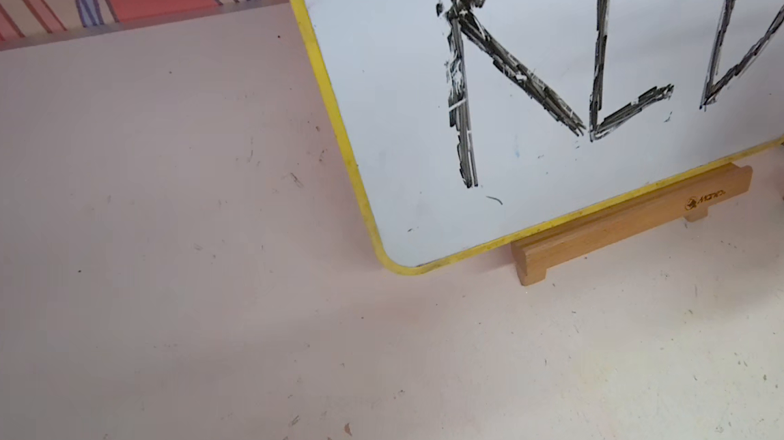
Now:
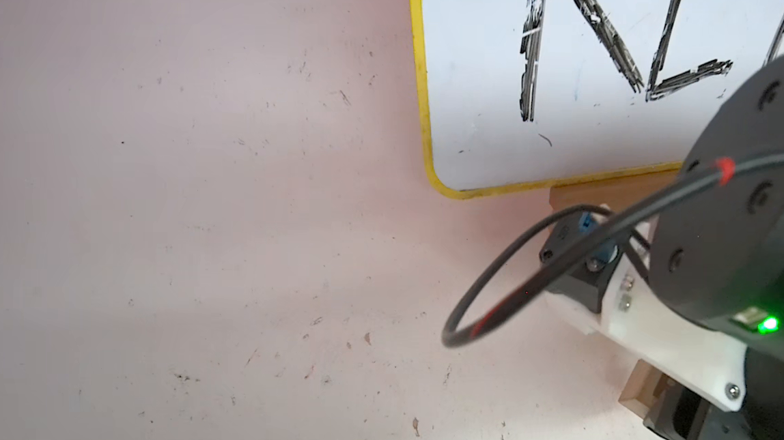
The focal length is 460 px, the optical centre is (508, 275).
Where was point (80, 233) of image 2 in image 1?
[47, 374]
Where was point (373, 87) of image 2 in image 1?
[323, 163]
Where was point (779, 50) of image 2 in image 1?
[720, 64]
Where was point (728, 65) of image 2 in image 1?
[669, 88]
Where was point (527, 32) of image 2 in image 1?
[453, 105]
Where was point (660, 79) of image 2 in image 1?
[601, 118]
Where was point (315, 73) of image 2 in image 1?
[263, 159]
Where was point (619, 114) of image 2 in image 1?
[565, 159]
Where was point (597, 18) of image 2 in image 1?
[522, 76]
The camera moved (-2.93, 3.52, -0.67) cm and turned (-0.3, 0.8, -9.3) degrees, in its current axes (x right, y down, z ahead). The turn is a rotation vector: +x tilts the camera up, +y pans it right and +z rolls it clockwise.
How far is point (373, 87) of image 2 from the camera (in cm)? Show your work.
In image 1: (323, 163)
Lens distortion: small, but non-square pixels can throw off triangulation
Estimated depth ≈ 39.3 cm
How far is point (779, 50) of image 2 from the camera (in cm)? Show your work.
In image 1: (720, 64)
Lens distortion: small, but non-square pixels can throw off triangulation
Estimated depth ≈ 32.0 cm
